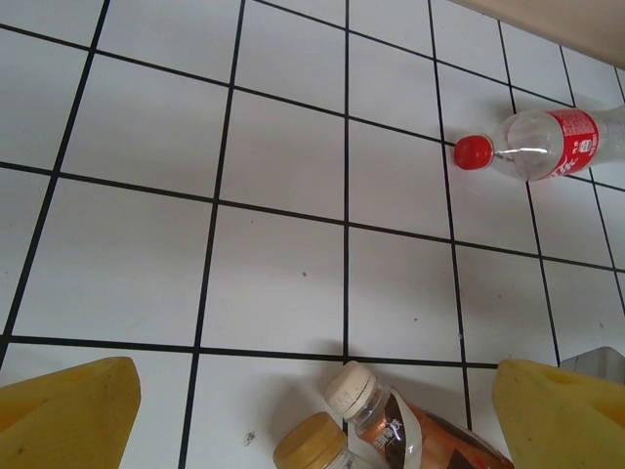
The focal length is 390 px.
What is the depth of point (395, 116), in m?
0.353
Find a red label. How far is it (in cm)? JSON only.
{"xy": [580, 131], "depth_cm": 34.3}
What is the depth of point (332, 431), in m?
0.209
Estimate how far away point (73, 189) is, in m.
0.241
